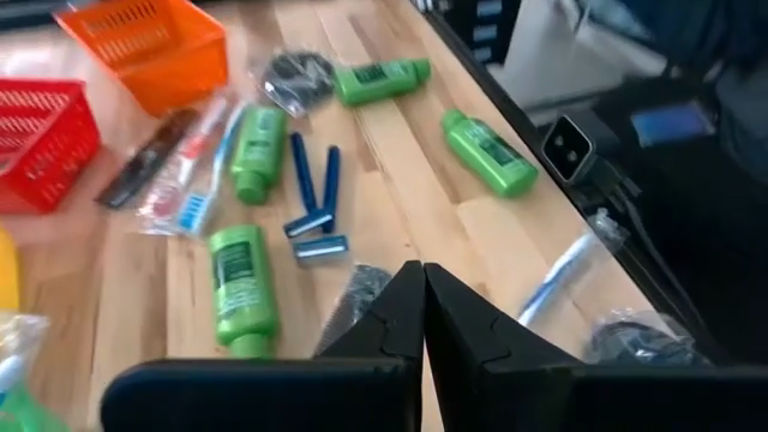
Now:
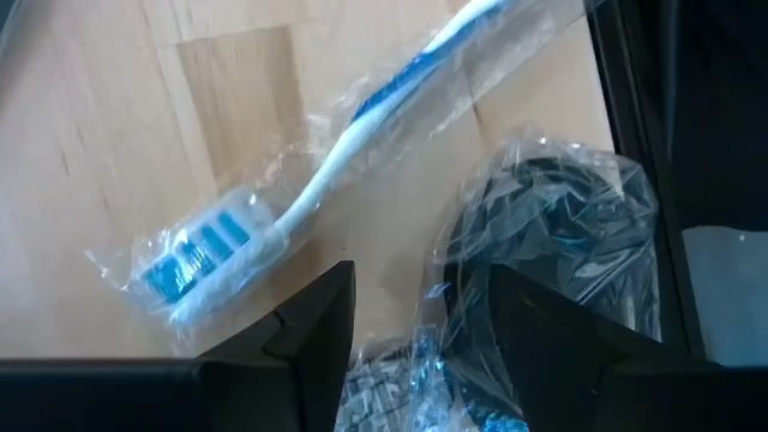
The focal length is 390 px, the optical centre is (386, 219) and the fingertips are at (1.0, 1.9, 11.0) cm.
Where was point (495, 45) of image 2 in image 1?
[574, 276]
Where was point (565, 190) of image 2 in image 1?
[636, 331]
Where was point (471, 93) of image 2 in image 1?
[569, 297]
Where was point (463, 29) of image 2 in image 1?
[560, 270]
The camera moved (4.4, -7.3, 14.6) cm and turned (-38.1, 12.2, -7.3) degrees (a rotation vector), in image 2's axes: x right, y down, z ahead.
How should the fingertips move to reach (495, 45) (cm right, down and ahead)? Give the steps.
Match in image 1: (574, 276)
Lens distortion: small, but the parallax is too slight for a reliable depth
Depth by eye: about 12.2 cm
Right of the camera = (x - centre x) * depth / focal length = (495 - 386) * 12.2 / 390 = 3.4 cm
Down from the camera = (y - centre y) * depth / focal length = (45 - 219) * 12.2 / 390 = -5.4 cm
From the fingertips = (right, down, depth) - fingertips = (3.4, -5.4, 12.2) - (1.0, 1.9, 11.0) = (2.4, -7.3, 1.2) cm
Between the fingers? no
